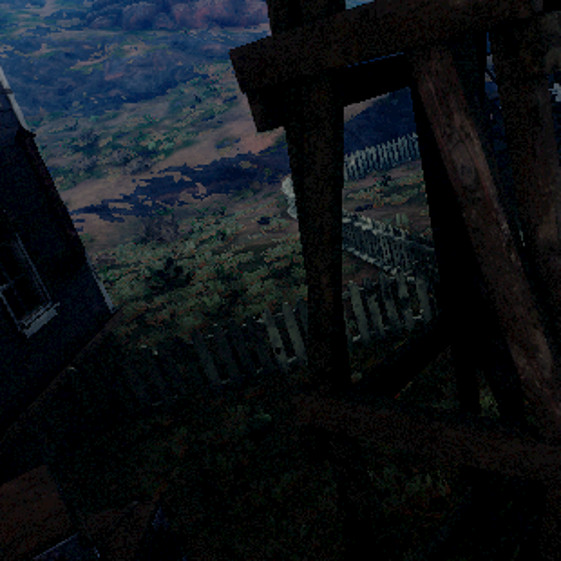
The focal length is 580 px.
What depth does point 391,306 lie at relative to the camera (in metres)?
8.56

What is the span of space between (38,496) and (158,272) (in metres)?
12.5

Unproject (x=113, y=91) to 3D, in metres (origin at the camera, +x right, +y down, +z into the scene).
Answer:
(-9.97, -11.50, 41.18)

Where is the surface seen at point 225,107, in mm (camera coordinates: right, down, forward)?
(-2516, -8831, 33200)

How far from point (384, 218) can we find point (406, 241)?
5.89 m

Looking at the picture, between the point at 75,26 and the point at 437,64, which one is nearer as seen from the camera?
the point at 437,64

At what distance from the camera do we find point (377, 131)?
26.0 meters

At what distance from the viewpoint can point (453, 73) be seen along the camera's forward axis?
65.3 inches

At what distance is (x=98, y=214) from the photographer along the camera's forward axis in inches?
1028

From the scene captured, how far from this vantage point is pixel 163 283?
49.4 ft

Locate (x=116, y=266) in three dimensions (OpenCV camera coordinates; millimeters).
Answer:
(-4871, -259, 19463)

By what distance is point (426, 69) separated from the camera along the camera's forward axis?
1711 millimetres

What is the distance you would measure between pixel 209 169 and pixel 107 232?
570 cm

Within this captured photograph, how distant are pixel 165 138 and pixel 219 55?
47.9ft

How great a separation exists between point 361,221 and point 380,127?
15055 mm

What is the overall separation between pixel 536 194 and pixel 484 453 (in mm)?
925

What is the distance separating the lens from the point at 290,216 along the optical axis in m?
19.8

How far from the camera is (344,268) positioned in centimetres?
1239

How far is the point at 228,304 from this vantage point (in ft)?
38.8
